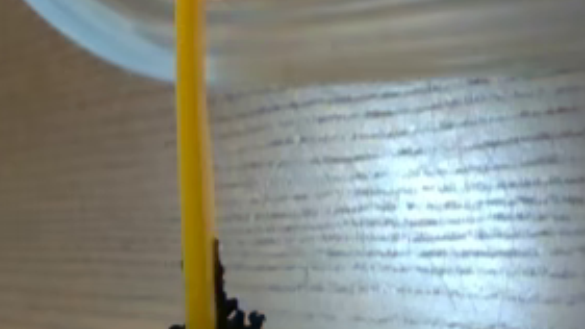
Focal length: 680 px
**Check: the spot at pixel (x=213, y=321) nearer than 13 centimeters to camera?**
Yes

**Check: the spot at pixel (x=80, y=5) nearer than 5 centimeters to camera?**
No

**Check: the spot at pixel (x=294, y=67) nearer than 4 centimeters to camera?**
No

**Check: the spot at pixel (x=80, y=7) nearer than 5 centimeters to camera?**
No

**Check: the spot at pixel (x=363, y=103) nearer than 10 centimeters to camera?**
No

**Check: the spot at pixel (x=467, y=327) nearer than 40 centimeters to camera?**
Yes

